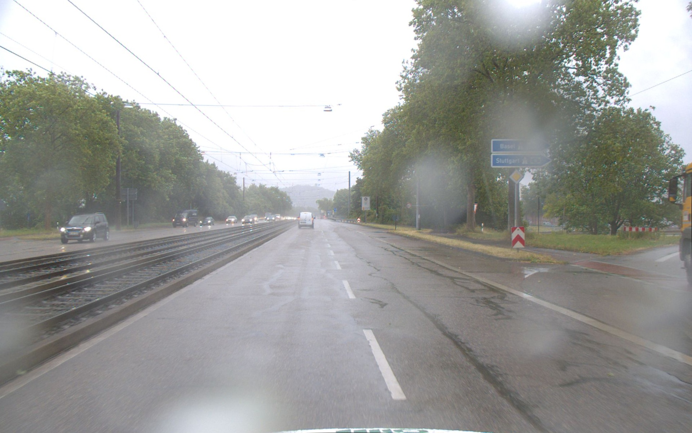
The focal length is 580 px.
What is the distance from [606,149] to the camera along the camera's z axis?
1319 inches

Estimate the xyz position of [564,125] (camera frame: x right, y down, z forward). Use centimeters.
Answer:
(1193, -465, 3266)

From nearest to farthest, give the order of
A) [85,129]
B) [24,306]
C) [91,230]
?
[24,306] → [91,230] → [85,129]

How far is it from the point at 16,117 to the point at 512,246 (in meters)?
42.7

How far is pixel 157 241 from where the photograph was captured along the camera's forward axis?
33503 mm

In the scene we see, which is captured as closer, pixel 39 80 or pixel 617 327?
pixel 617 327

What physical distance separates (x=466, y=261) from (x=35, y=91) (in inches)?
1756

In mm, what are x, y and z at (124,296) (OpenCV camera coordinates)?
(-4516, 1590, 11588)

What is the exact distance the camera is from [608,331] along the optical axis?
800 cm

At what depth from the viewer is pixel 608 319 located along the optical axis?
892 cm

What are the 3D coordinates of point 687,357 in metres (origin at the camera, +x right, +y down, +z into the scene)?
(3.78, 1.54, 6.56)

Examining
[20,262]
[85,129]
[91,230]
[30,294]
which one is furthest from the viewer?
[85,129]

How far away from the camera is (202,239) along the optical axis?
40173mm

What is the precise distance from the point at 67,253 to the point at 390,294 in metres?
15.3

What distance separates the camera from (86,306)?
434 inches

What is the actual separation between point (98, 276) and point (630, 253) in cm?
2210

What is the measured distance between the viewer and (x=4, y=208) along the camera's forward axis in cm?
4705

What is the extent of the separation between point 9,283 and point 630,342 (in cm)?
1415

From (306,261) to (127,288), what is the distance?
7.16 meters

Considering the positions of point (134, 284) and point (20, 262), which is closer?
point (134, 284)

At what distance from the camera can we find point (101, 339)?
7198mm

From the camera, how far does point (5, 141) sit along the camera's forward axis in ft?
160

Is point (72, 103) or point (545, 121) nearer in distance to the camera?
point (545, 121)
